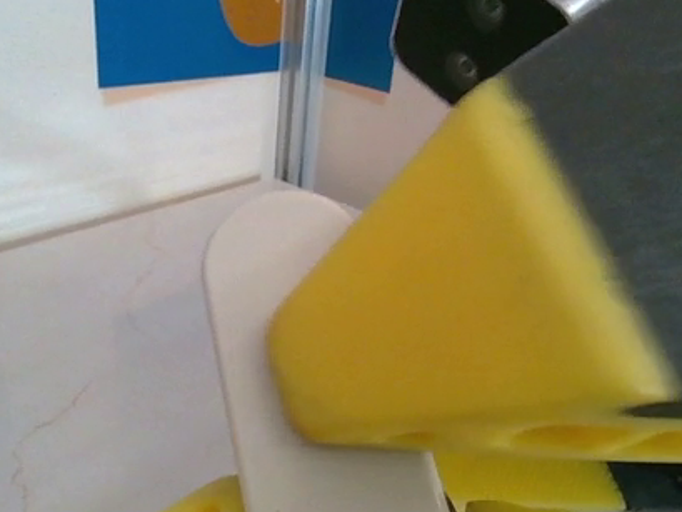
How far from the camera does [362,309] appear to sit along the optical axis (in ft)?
0.220

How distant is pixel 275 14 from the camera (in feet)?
2.586

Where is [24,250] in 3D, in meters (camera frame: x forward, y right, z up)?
(0.588, -0.279, 0.004)

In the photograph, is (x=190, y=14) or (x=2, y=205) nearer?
(x=2, y=205)

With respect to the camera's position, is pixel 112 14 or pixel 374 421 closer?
pixel 374 421

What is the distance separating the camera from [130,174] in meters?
0.692

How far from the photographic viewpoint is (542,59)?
6.4 centimetres

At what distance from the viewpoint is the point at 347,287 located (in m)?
0.069

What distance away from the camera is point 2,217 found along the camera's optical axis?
59.4 cm

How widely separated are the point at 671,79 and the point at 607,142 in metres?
0.012

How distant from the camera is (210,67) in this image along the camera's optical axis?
73.5cm

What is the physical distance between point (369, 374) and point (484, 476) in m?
0.056

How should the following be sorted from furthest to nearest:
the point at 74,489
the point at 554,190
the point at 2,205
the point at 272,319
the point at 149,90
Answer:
the point at 149,90, the point at 2,205, the point at 74,489, the point at 272,319, the point at 554,190

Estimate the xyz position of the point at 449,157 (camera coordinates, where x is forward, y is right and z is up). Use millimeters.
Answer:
(62, 10, 9)

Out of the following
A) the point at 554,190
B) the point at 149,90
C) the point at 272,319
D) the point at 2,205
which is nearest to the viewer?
the point at 554,190

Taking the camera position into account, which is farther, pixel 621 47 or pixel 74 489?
pixel 74 489

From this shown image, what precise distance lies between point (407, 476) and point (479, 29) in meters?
0.104

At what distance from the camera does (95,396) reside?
0.417m

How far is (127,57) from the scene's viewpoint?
64.6 cm

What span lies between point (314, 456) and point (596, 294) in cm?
3.6

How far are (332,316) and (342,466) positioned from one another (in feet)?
0.055

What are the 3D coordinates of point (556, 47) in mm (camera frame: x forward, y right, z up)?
(65, 21, 21)

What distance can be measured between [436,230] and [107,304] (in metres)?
0.499
